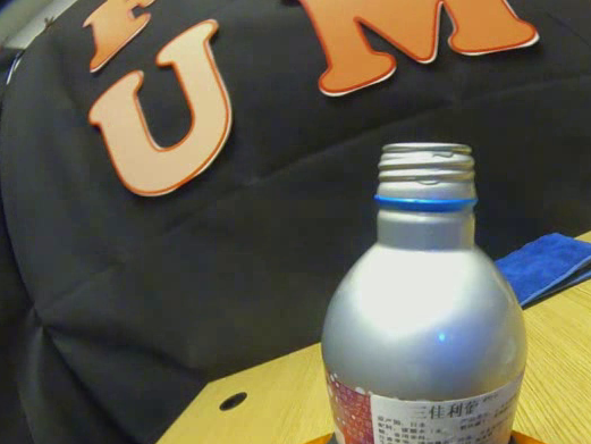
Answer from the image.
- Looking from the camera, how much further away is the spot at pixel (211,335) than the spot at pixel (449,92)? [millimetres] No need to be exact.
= 139
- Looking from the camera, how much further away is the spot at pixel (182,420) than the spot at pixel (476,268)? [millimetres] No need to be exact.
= 454
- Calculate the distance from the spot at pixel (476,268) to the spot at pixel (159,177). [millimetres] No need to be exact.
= 654
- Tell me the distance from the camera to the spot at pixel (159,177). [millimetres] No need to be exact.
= 651
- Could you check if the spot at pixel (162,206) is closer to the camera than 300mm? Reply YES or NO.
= NO
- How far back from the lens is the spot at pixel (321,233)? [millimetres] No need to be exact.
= 608
